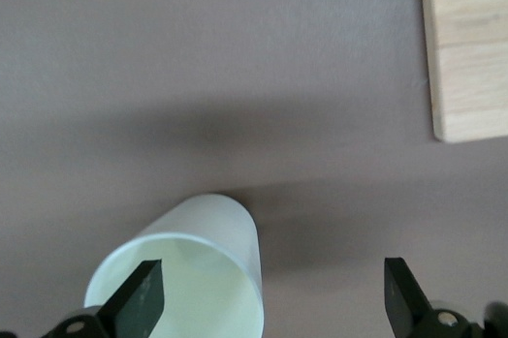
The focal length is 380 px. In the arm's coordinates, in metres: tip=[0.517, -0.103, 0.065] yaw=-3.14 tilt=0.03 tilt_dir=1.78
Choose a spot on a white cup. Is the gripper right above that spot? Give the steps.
White cup: at (204, 241)
Where the gripper would land: (278, 206)
Gap right in the picture ≈ -0.027 m
Gap up in the picture ≈ 0.015 m (as if seen from straight overhead; perspective puts the point's pixel below the landing spot)
Picture right, in the arm's axes = (cos(yaw), sin(yaw)) = (cos(-3.14), sin(-3.14)) = (-1.000, -0.002)
Picture up, in the arm's axes = (-sin(yaw), cos(yaw)) = (0.002, -1.000)
Move = gap right * picture right + gap up * picture up = -0.027 * (-1.000, -0.002) + 0.015 * (0.002, -1.000) = (0.027, -0.015) m
Target = tip + move = (0.517, -0.103) + (0.027, -0.015) = (0.544, -0.118) m
Length of the move = sqrt(0.027^2 + (-0.015)^2) = 0.031 m
Lined up (within 0.02 m)? 0.031 >= 0.02, so no
